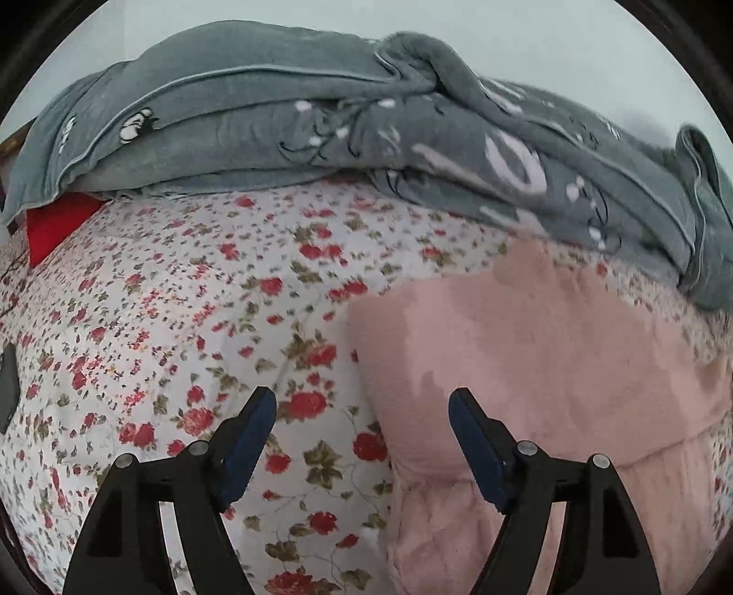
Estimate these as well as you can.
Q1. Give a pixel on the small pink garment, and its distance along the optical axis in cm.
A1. column 541, row 348, 18.8 cm

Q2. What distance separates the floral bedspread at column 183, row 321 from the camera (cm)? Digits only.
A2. 20.0

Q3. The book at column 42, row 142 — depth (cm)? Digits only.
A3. not in frame

